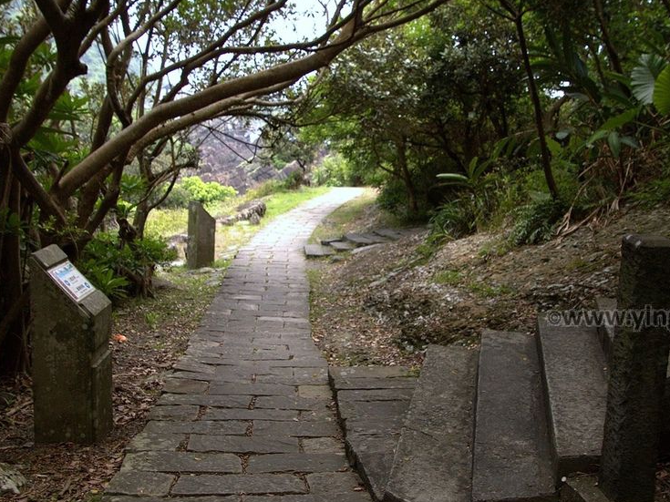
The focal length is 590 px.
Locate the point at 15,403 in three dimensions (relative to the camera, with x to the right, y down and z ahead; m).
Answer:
(-1.98, 0.94, 3.80)

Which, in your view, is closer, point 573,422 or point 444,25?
point 573,422

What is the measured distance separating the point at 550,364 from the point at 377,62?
699 cm

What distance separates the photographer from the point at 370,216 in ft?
47.7

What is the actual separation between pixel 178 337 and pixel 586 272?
375 cm

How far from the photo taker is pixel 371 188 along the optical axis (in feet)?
68.8

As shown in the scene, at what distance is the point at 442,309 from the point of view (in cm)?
500

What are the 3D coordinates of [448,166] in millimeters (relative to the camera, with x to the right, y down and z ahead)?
(2266, -1699, 11560)

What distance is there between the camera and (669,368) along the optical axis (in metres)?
2.82

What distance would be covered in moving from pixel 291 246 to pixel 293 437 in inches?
342

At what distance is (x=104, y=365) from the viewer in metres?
3.28

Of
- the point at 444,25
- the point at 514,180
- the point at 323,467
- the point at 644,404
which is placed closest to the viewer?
the point at 644,404

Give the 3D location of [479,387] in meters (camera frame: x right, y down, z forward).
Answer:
(0.79, 0.75, 3.18)

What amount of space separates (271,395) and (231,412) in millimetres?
417

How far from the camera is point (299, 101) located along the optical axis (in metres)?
8.61

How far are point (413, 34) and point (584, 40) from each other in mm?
3663

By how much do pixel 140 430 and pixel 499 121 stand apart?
8405 millimetres

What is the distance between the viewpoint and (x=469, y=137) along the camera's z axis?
1047 cm

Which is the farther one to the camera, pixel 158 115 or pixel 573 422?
pixel 158 115

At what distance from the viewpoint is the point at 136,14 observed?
26.0 ft

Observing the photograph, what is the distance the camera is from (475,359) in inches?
150

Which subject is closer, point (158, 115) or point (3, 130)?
point (3, 130)

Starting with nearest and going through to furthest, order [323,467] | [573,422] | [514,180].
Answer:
[573,422], [323,467], [514,180]
